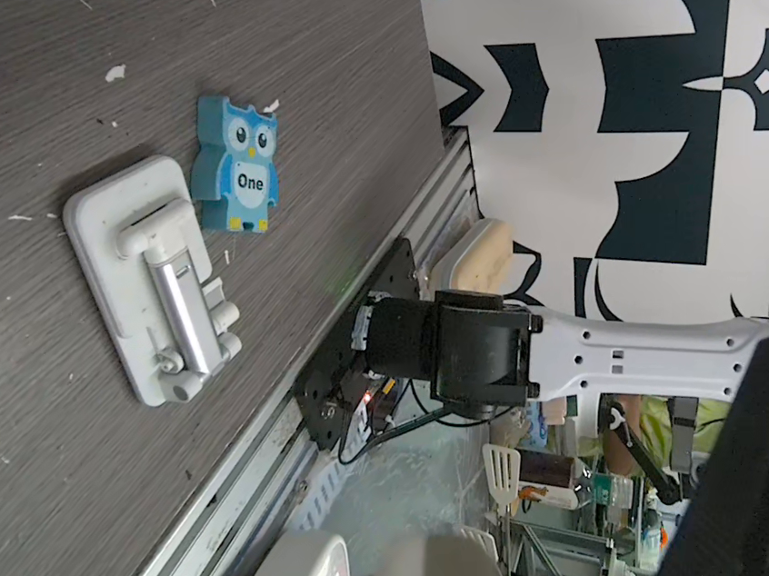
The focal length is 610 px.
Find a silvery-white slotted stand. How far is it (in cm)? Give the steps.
Position in the image: (132, 223)
Edge pixels: (114, 175), (202, 386)
Span in pixels = sqrt((202 - 114)^2 + (386 - 175)^2) = 229 px
True span ≈ 10.9 cm
Depth = focal length * true span / span in pixels = 610 * 10.9 / 229 = 29.0 cm
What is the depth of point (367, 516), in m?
0.557
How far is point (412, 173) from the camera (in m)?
0.619
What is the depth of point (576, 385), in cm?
45.5
